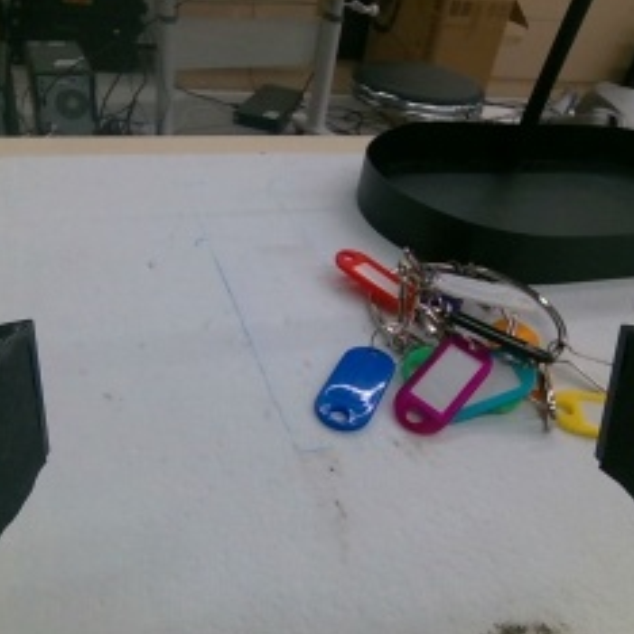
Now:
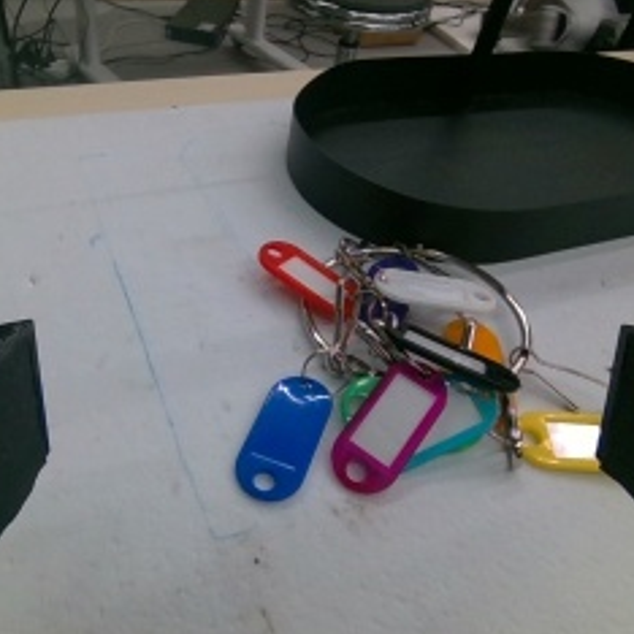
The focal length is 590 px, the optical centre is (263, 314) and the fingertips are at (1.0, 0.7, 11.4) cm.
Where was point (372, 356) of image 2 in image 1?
[428, 336]
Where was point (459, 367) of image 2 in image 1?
[503, 341]
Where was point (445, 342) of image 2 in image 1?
[492, 328]
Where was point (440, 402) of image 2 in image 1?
[486, 367]
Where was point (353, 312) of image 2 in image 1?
[414, 303]
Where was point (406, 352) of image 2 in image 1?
[459, 328]
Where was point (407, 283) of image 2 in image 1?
[460, 283]
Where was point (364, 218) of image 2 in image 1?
[423, 239]
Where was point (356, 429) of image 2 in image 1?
[415, 384]
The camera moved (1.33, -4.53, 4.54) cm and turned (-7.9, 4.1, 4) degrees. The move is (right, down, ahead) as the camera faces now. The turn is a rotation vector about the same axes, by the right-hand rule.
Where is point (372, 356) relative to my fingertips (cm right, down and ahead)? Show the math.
Same point in image 1: (428, 336)
Lens distortion: small
Without the rotation = (428, 336) rotated by (7.9, -4.1, -4) degrees = (382, 245)
Shift in y = 245 - 356 = -111 px
Pixels from centre = 245 - 314 = -69 px
Depth = (focal length * move down - pixels from centre * move ahead) / shift = (590 * (-4.53) - (-69) * 4.54) / (-111) = (-2672.7 - (-313.26)) / (-111) = -2359.44 / (-111) = 21.3 cm
Right of the camera = (x - centre x) * depth / focal length = (372 - 263) * 21.3 / 590 = 3.9 cm
Down from the camera = (y - centre y) * depth / focal length = (356 - 314) * 21.3 / 590 = 1.5 cm
Offset = (right, down, depth) - fingertips = (3.9, 1.5, 21.3) - (1.0, 0.7, 11.4) = (2.9, 0.8, 9.9) cm
Between the fingers? no
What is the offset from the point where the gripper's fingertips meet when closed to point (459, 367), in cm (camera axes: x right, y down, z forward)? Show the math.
Same point in image 1: (503, 341)
Lens distortion: small
Without the rotation = (503, 341) rotated by (7.9, -4.1, -4) degrees = (455, 245)
Shift in y = 245 - 367 = -122 px
Pixels from centre = 245 - 314 = -69 px
Depth = (focal length * move down - pixels from centre * move ahead) / shift = (590 * (-4.53) - (-69) * 4.54) / (-122) = (-2672.7 - (-313.26)) / (-122) = -2359.44 / (-122) = 19.3 cm
Right of the camera = (x - centre x) * depth / focal length = (459 - 263) * 19.3 / 590 = 6.4 cm
Down from the camera = (y - centre y) * depth / focal length = (367 - 314) * 19.3 / 590 = 1.7 cm
Offset = (right, down, depth) - fingertips = (6.4, 1.7, 19.3) - (1.0, 0.7, 11.4) = (5.4, 1.0, 7.9) cm
Between the fingers? no
